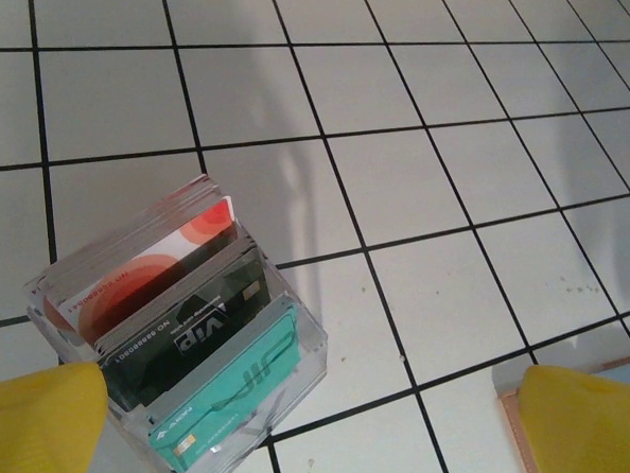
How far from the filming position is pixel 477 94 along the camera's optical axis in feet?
1.349

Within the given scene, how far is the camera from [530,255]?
34.6 cm

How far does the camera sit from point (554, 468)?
0.276 feet

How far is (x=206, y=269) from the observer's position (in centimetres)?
19.8

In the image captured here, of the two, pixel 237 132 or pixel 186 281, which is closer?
pixel 186 281

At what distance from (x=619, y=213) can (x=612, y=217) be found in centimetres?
1.3

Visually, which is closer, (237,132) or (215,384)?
(215,384)

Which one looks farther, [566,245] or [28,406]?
[566,245]

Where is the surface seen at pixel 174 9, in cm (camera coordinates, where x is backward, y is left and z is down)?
(-35.1, 12.0, -19.5)

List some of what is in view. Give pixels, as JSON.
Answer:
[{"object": "clear plastic box", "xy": [305, 370]}]

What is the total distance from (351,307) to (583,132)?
33.1cm

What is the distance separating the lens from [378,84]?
0.380 metres

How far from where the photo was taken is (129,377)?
18.7 cm

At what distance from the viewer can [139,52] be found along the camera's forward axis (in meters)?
0.323

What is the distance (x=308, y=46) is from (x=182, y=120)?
0.470 ft

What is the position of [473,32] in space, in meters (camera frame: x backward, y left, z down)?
(-0.453, -0.172, -0.221)

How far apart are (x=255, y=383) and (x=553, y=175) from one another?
33.5cm

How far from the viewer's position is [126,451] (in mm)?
217
